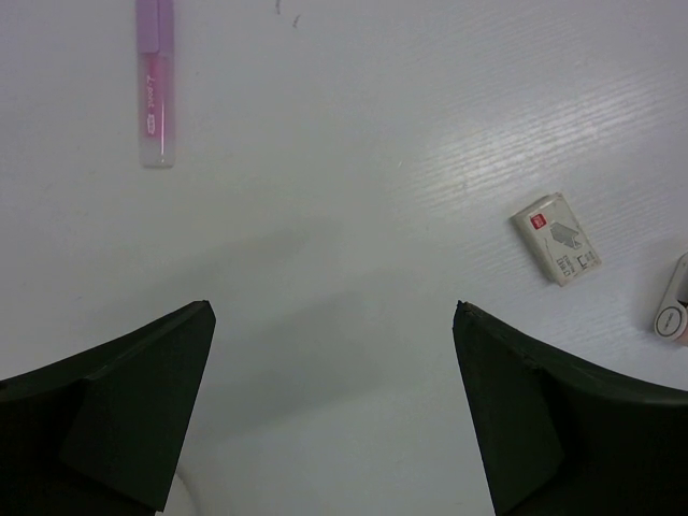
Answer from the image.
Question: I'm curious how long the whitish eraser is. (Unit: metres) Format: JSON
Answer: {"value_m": 0.057}

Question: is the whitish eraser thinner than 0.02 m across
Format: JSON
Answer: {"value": false}

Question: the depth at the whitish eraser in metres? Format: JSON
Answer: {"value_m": 0.274}

